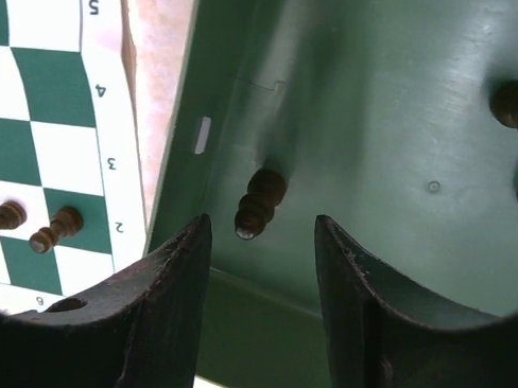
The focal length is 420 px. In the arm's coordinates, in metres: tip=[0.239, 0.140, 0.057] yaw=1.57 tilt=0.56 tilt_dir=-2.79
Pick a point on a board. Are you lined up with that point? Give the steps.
Board: at (34, 122)
Going straight down, the gripper lands at: (275, 199)
Offset right in the image ≈ -0.128 m
Offset up in the image ≈ 0.020 m
Image right, in the arm's axes = (cos(yaw), sin(yaw)) = (cos(1.57), sin(1.57)) = (0.001, 1.000)
Image up, in the arm's axes = (-sin(yaw), cos(yaw)) = (-1.000, 0.001)
Move = offset right × image right + offset up × image up = -0.128 × (0.001, 1.000) + 0.020 × (-1.000, 0.001) = (-0.020, -0.128) m
Target = tip + move = (0.239, 0.140) + (-0.020, -0.128) = (0.219, 0.012) m
Distance to move = √((-0.020)² + (-0.128)²) = 0.130 m
Lined up (within 0.02 m)? 0.130 ≥ 0.02, so no
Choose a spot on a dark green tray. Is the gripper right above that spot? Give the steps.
Dark green tray: at (357, 34)
Going straight down, the gripper lands at: (275, 199)
Offset right in the image ≈ 0.028 m
Offset up in the image ≈ 0.064 m
Image right, in the arm's axes = (cos(yaw), sin(yaw)) = (cos(1.57), sin(1.57)) = (0.001, 1.000)
Image up, in the arm's axes = (-sin(yaw), cos(yaw)) = (-1.000, 0.001)
Move = offset right × image right + offset up × image up = 0.028 × (0.001, 1.000) + 0.064 × (-1.000, 0.001) = (-0.064, 0.028) m
Target = tip + move = (0.239, 0.140) + (-0.064, 0.028) = (0.175, 0.168) m
Distance to move = √((-0.064)² + 0.028²) = 0.070 m
Lined up (within 0.02 m)? 0.070 ≥ 0.02, so no
